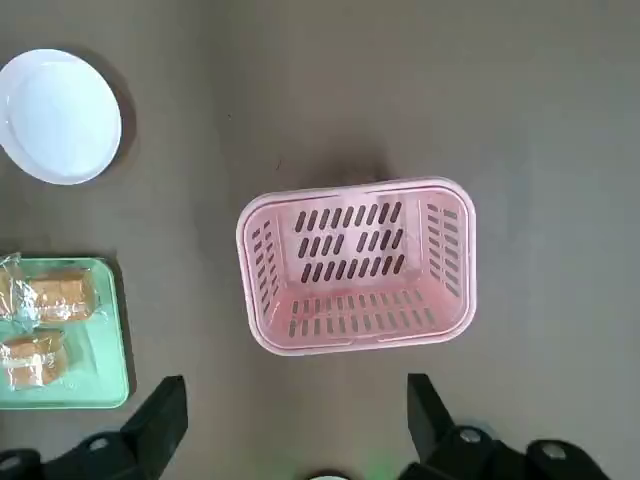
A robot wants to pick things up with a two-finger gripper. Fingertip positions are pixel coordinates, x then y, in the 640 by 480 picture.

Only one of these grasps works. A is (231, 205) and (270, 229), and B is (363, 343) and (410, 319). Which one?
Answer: A

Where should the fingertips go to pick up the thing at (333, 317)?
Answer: [[335, 176], [338, 204]]

